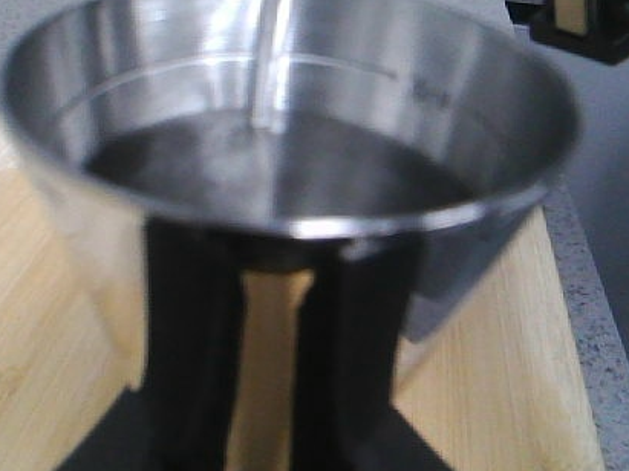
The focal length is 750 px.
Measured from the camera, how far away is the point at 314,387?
6.7 centimetres

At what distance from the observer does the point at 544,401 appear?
9.06 inches

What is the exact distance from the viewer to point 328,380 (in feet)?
0.217

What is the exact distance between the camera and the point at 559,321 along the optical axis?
261mm

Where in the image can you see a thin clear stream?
[277,37]

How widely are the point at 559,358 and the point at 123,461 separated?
0.651 feet

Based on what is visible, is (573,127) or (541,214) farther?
(541,214)

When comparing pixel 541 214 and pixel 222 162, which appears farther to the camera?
pixel 541 214

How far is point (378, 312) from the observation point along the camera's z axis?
63 millimetres

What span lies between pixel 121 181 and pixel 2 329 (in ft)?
0.353

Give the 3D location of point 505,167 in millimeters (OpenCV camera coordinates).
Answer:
(36, -13, 148)

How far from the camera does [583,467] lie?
0.698 ft

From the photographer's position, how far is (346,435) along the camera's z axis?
0.240 feet

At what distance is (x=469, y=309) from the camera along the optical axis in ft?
0.855

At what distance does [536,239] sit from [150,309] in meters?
0.257

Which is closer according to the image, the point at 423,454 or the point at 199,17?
the point at 423,454

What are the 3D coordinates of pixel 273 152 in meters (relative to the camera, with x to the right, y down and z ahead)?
(-0.009, -0.018, 0.160)
